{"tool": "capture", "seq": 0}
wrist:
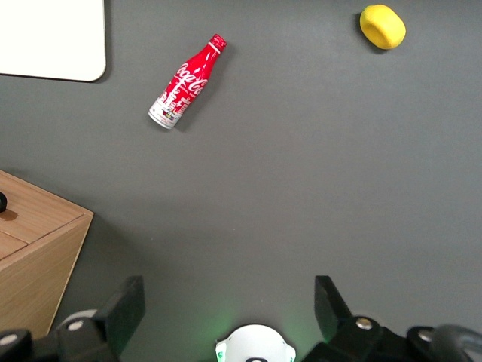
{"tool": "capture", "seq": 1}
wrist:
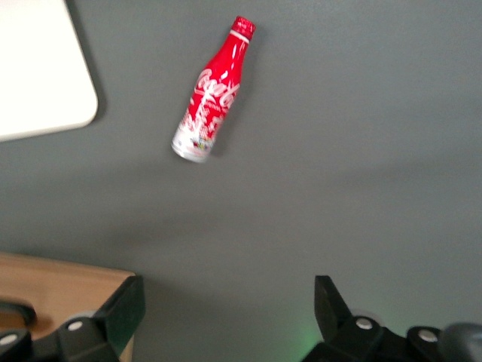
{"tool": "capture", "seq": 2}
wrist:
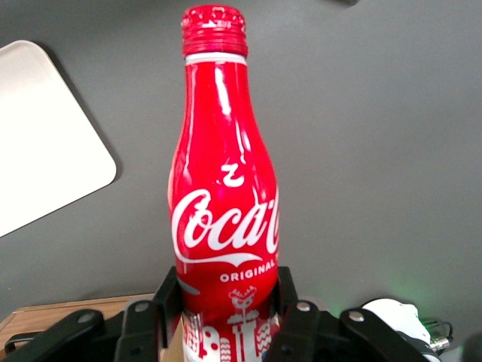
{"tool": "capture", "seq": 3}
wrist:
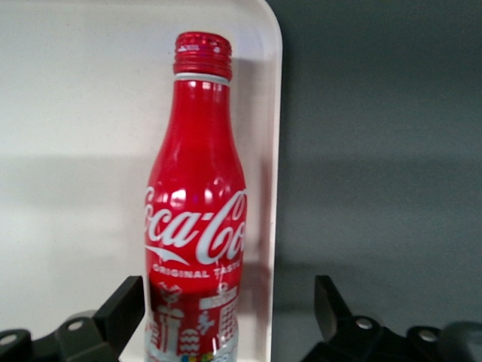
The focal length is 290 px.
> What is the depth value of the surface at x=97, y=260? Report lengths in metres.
0.186
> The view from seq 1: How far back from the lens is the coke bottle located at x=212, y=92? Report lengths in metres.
0.354
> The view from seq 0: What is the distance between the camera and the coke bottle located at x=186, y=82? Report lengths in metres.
0.498
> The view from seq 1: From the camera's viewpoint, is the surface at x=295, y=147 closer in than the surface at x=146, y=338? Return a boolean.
true
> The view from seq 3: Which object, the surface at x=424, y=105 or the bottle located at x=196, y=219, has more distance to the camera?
surface at x=424, y=105
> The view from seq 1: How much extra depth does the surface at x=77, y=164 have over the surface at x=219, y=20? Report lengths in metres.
0.056
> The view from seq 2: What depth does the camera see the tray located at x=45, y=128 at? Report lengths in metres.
0.506
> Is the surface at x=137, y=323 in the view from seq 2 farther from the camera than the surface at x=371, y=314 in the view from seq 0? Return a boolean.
false
